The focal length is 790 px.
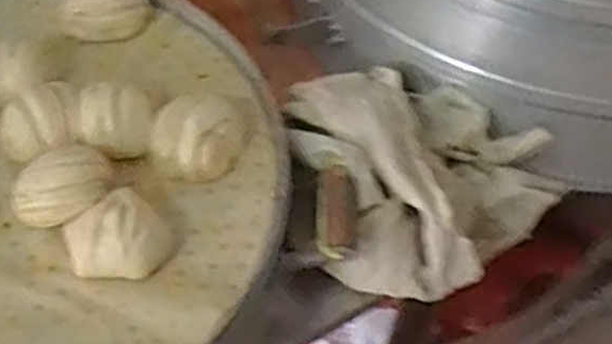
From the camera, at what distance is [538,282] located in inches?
52.36

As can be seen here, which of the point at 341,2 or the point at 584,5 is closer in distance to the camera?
the point at 584,5

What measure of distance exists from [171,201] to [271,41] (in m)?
0.271

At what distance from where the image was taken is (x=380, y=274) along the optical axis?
0.790m

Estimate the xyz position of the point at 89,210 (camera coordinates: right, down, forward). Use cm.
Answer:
(-20.5, 3.6, 72.6)

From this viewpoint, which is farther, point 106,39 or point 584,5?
point 106,39

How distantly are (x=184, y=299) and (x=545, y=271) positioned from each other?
0.791 m

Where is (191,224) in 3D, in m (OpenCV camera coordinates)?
(-0.114, 0.051, 0.774)

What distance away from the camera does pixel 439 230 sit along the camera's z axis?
780 mm

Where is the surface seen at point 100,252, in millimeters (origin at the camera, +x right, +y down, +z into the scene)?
(-184, 72, 689)

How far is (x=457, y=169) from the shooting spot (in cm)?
87.8

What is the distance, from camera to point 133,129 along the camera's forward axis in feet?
2.647

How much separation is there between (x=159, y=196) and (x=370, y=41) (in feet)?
1.035

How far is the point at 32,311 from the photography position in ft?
2.249

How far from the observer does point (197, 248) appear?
0.765m

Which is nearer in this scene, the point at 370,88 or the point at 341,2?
the point at 370,88

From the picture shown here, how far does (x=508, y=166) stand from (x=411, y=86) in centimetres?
13.0

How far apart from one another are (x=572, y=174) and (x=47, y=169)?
21.43 inches

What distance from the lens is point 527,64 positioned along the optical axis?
33.10 inches

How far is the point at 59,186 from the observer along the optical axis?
714 mm

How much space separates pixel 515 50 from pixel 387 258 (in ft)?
0.801
